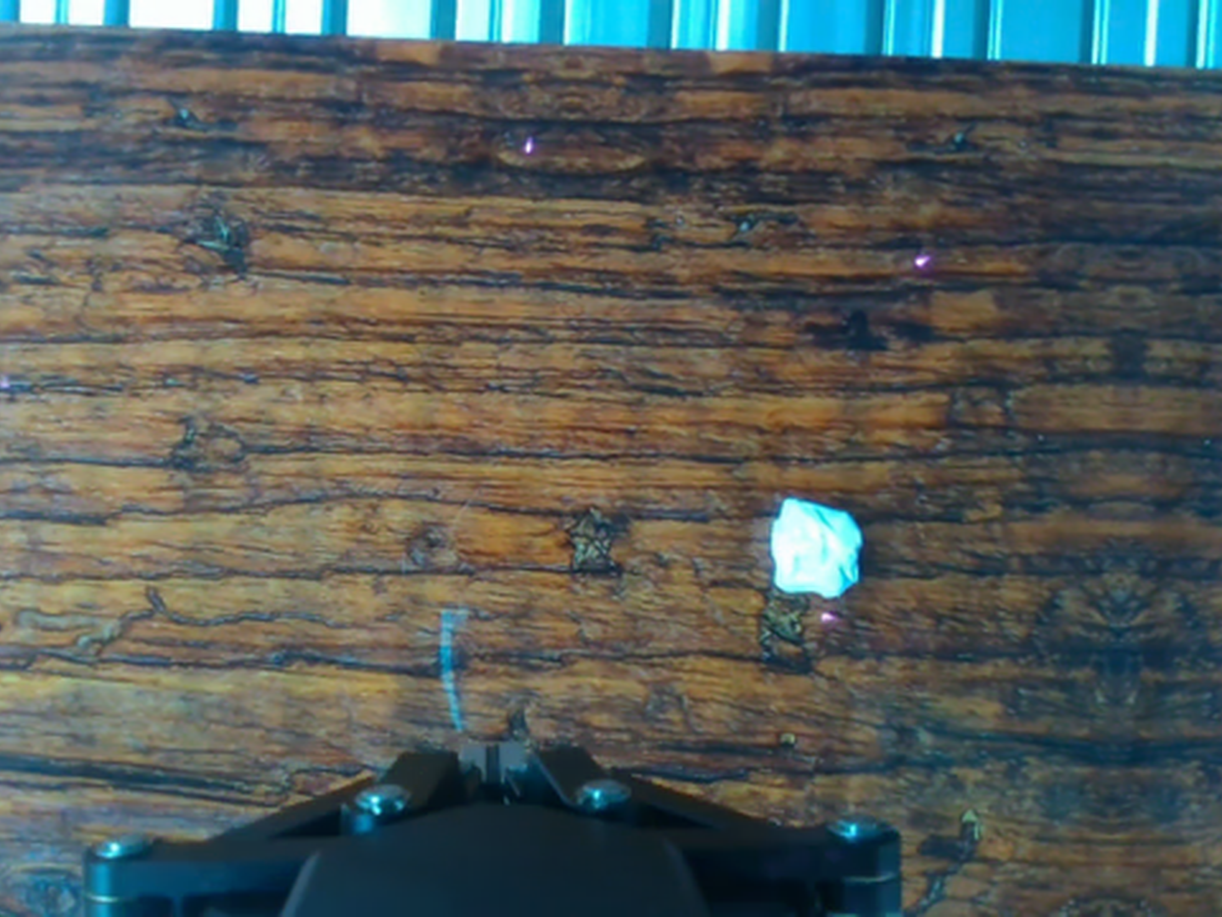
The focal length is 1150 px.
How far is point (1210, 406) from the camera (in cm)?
42.8
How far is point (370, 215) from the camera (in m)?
0.425
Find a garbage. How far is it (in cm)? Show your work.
Location: (813, 551)
Edges: (768, 544), (860, 551)
Apparent size = sqrt((860 - 768)^2 + (551 - 544)^2) = 92 px
True size ≈ 3.4 cm
Depth = focal length * true size / apparent size = 1150 * 3.4 / 92 = 42.5 cm
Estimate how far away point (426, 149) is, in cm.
42.6
